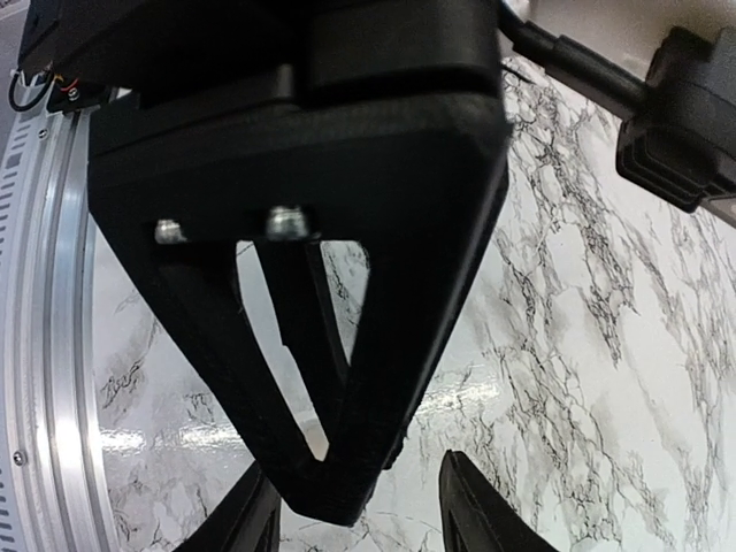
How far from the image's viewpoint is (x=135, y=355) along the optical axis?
22.6 cm

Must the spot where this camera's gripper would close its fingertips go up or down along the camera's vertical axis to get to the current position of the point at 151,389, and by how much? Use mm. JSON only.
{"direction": "down", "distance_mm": 22}

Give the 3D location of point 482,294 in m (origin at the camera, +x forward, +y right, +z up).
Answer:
(0.271, 0.088, -0.015)

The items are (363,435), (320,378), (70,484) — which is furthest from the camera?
(70,484)

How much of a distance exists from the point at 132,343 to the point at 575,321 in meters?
0.319

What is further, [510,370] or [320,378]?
[510,370]

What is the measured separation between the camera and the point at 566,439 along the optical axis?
24.3 centimetres

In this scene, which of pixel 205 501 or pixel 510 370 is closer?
pixel 205 501

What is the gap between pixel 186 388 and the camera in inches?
8.87

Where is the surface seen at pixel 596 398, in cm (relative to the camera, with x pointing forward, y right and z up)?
(25.6, 18.2, -9.6)

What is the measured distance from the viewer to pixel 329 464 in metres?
0.069

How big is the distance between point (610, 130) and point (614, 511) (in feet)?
1.225

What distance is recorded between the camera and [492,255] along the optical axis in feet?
0.923

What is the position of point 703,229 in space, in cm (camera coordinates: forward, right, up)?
(33.4, 39.8, 5.1)

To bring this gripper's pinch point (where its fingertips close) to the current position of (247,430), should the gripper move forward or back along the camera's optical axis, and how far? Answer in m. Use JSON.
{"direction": "back", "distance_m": 0.021}

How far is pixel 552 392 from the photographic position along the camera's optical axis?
0.831ft

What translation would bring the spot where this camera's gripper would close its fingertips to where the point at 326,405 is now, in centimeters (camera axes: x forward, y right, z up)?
(0.5, -1.0, 1.8)

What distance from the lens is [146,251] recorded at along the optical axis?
0.058 meters

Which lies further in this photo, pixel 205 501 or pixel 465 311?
pixel 465 311

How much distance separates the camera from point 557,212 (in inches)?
11.99

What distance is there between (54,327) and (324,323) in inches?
9.61

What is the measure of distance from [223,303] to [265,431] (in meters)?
0.026

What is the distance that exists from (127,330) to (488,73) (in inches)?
10.38

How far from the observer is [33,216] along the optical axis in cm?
24.6

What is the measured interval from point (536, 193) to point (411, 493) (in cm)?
25.2

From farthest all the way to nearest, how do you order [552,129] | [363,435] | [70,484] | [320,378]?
[552,129] > [70,484] > [320,378] > [363,435]

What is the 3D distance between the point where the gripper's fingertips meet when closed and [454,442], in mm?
165
